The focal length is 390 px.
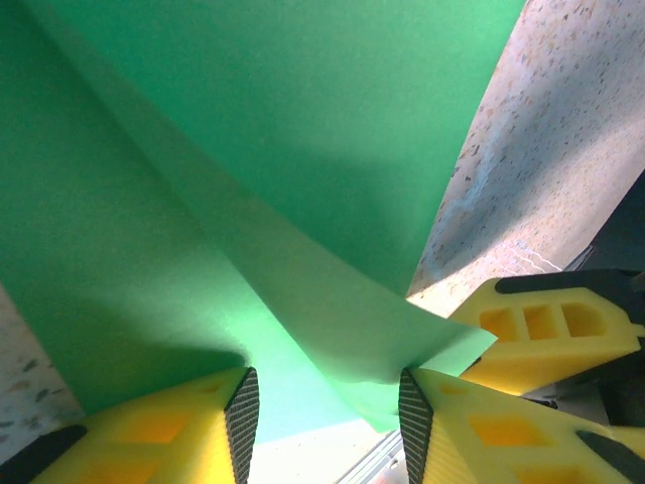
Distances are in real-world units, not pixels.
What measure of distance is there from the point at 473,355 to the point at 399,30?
8.6cm

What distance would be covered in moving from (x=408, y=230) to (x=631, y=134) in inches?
10.41

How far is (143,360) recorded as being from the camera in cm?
6.8

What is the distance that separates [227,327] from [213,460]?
24 mm

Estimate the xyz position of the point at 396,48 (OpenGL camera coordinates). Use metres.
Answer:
(0.012, 0.032, -0.066)

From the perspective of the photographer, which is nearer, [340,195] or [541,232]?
[340,195]

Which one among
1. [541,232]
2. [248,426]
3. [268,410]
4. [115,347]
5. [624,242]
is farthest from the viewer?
[624,242]

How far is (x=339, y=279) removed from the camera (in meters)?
0.080

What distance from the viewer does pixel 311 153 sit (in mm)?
65

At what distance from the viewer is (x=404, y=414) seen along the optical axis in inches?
3.41

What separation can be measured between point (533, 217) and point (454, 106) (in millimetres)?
151

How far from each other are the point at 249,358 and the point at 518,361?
0.077 meters

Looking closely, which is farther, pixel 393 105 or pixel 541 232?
pixel 541 232

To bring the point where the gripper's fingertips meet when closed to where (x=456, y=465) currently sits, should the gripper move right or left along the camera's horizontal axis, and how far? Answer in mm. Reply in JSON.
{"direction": "right", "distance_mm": 18}

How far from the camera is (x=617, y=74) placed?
16.6cm

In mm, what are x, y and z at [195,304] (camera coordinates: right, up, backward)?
(-22, -11, -68)

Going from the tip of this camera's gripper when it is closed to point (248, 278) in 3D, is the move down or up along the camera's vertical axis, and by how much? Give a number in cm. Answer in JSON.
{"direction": "up", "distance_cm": 2.8}

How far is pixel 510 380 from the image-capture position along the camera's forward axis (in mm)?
128

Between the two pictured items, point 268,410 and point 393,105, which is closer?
point 393,105

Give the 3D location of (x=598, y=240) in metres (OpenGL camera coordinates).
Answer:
(0.414, 0.001, -0.582)

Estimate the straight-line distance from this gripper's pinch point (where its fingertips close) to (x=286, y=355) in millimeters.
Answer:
15

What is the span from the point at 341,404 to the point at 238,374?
9.2cm

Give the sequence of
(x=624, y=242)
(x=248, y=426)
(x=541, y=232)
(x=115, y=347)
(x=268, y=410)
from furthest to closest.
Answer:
(x=624, y=242), (x=541, y=232), (x=268, y=410), (x=248, y=426), (x=115, y=347)

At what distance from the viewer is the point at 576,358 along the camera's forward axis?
0.110 m

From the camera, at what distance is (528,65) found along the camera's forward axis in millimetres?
105

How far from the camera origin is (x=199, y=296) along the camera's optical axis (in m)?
0.068

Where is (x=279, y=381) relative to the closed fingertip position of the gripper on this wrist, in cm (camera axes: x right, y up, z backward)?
(-1.3, -0.5, -1.6)
